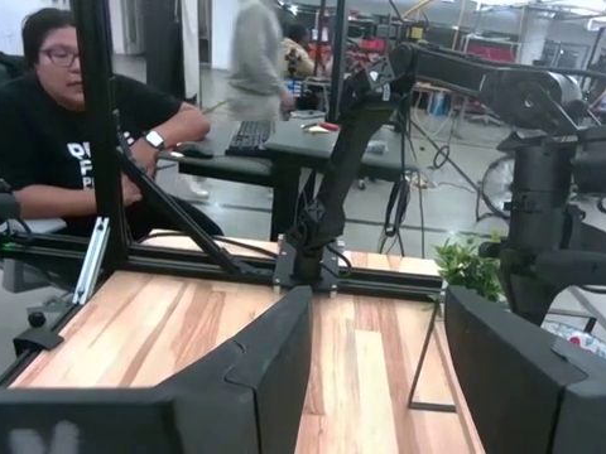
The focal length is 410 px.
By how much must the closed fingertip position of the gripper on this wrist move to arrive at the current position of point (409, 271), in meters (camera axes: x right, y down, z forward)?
(0.214, 0.079, 0.771)

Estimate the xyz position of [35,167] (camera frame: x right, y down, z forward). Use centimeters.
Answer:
(-66.6, -15.0, 108.5)

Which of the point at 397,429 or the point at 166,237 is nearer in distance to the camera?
the point at 397,429

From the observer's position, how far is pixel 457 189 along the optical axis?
4.193 m

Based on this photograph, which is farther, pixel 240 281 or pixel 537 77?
pixel 240 281

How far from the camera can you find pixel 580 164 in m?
0.366

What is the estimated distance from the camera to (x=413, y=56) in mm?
498

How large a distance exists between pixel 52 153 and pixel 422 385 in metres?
1.037

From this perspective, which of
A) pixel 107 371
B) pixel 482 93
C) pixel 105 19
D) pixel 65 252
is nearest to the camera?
pixel 482 93

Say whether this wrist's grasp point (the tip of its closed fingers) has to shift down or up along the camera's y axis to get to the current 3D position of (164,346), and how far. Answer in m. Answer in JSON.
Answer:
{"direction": "down", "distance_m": 0.160}

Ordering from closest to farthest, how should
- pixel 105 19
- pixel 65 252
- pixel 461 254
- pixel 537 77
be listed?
pixel 537 77
pixel 105 19
pixel 461 254
pixel 65 252

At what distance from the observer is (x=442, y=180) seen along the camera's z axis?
168.84 inches

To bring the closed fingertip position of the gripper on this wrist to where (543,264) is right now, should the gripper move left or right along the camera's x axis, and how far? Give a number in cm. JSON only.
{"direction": "right", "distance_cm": 21.2}

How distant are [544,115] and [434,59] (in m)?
0.155

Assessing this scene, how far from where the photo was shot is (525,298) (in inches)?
16.27

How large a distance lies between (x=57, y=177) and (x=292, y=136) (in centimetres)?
64.8

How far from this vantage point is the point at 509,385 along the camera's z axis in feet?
0.229

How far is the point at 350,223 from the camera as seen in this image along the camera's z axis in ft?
10.015

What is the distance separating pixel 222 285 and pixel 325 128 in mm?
817

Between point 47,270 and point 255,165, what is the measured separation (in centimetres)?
64.2

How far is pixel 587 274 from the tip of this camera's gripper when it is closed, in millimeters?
338

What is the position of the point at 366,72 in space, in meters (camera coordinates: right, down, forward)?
(0.086, -0.207, 0.543)

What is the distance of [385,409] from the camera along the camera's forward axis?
550mm

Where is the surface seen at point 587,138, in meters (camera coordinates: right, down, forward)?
(0.271, -0.085, 0.365)

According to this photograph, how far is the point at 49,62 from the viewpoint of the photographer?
102.2cm
